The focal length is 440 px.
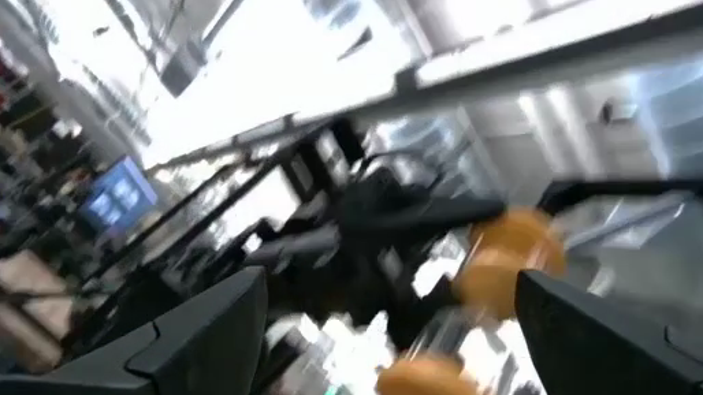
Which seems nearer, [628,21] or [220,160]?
[628,21]

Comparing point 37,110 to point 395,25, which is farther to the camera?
point 37,110

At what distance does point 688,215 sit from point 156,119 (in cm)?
508.4

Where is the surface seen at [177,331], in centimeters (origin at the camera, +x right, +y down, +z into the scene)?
(-2.8, 2.1, 6.9)

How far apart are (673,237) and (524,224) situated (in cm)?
211.1

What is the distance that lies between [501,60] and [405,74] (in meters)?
0.565

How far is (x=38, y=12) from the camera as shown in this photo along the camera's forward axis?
497.3 centimetres

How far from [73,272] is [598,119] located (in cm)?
290.9

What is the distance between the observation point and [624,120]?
220.4cm

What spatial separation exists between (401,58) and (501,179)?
1133mm

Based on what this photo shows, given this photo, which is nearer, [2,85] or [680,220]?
[680,220]

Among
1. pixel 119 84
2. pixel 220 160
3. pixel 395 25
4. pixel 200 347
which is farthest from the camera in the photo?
pixel 119 84

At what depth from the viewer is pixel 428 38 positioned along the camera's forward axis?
288.3 cm

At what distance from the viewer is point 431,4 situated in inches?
107.12

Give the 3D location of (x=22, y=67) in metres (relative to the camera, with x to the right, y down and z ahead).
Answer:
(-3.698, -1.459, 4.948)

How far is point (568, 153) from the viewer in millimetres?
2481

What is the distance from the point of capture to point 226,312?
0.078m

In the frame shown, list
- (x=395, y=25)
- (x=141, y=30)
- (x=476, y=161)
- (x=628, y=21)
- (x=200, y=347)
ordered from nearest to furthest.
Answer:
1. (x=200, y=347)
2. (x=628, y=21)
3. (x=395, y=25)
4. (x=476, y=161)
5. (x=141, y=30)

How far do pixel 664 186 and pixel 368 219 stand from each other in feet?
2.333

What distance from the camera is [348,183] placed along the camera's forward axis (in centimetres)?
24.6

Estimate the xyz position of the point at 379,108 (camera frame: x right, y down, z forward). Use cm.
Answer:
(14.0, -44.5, 225.3)

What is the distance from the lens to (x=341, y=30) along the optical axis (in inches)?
112.07

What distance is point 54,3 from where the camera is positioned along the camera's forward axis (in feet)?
16.166
